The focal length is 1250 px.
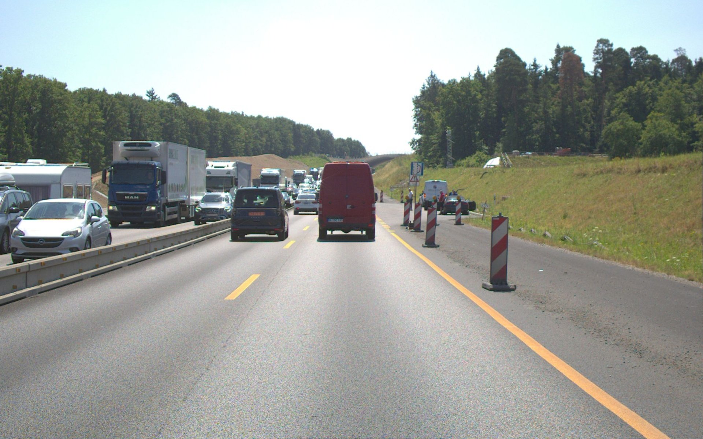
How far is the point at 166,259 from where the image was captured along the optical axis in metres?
29.8

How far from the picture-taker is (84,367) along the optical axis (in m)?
11.2

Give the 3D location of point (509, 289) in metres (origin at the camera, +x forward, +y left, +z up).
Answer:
(20.45, -2.62, -1.21)

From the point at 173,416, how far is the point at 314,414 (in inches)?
39.1

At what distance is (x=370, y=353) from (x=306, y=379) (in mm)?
1772

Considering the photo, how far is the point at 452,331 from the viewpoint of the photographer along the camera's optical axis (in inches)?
564

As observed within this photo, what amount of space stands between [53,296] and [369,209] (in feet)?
76.9

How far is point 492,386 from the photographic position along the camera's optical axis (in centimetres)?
1038

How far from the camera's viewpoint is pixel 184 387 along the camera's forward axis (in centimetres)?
1001

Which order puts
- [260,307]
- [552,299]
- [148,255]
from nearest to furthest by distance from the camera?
[260,307] < [552,299] < [148,255]

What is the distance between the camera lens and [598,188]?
63310 mm

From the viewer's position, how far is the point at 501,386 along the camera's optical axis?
10.3 metres

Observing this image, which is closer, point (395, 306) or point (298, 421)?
point (298, 421)

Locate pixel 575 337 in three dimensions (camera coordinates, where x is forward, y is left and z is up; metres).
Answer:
(13.90, -2.51, -1.35)

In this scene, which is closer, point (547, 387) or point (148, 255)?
point (547, 387)

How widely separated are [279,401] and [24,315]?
24.7 feet

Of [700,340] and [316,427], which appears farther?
[700,340]

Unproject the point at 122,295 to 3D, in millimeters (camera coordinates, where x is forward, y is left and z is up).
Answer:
(19200, 3475, -1221)

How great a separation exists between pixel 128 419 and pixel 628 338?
22.8 ft

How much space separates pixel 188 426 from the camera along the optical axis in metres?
8.50

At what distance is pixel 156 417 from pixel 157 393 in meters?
1.04

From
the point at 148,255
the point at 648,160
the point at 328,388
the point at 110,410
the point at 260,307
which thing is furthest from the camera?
the point at 648,160

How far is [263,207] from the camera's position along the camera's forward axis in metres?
41.0
